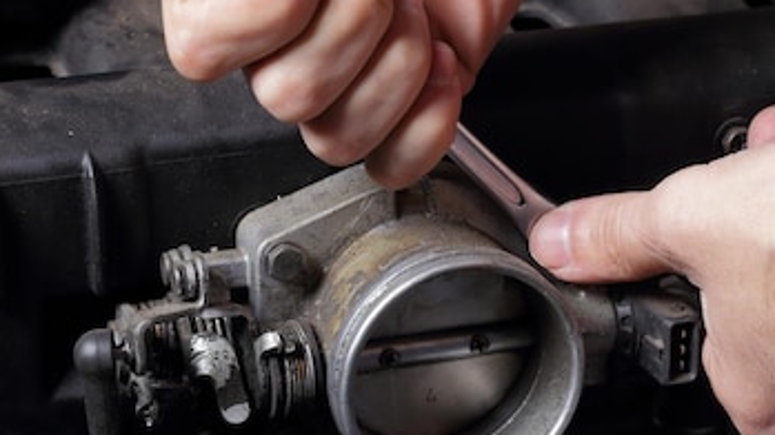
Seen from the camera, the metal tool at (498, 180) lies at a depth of 30in.
